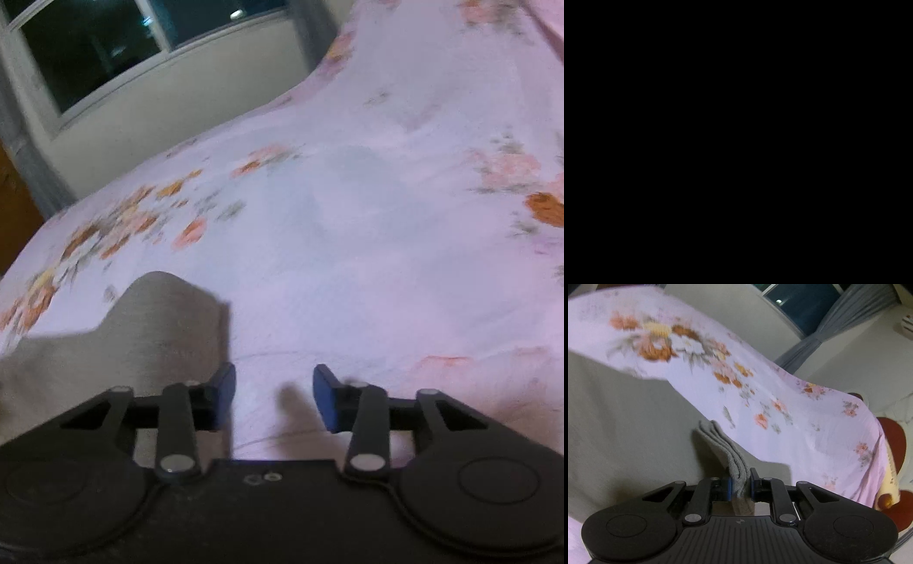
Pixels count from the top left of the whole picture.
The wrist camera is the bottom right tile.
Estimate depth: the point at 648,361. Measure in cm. 29.2 cm
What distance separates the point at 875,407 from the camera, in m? 1.094 m
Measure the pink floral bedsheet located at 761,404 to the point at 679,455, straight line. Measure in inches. 15.0 in
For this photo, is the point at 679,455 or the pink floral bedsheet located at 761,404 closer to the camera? The point at 679,455
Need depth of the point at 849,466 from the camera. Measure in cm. 59.2 cm
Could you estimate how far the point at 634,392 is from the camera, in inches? 8.4 in
